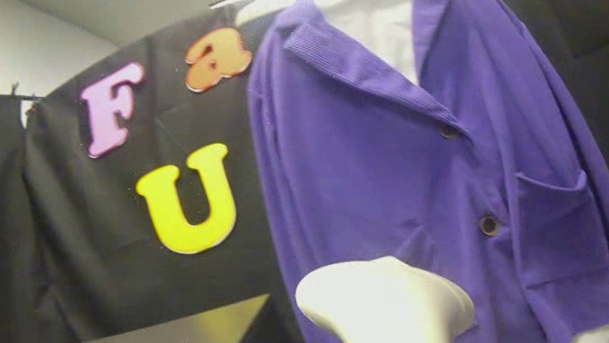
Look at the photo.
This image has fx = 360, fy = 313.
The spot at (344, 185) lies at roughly 39.3 centimeters from the camera.
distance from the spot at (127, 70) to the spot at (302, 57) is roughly 103.4 centimeters
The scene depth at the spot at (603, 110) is 65.2 centimeters.
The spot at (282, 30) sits 43.0 centimeters from the camera.
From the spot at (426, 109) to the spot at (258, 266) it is 77.5 centimeters.
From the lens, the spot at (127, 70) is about 116.3 centimeters away.
